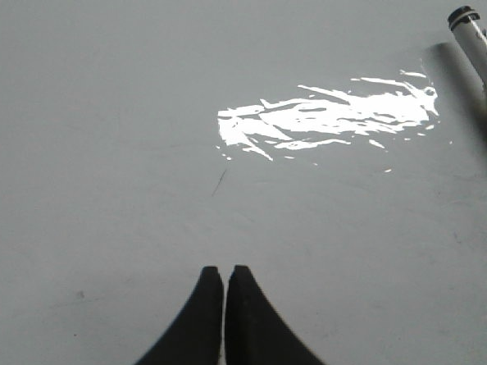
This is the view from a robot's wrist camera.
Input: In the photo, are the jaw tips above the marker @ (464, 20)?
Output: no
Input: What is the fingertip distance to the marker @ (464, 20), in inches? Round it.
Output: 8 inches
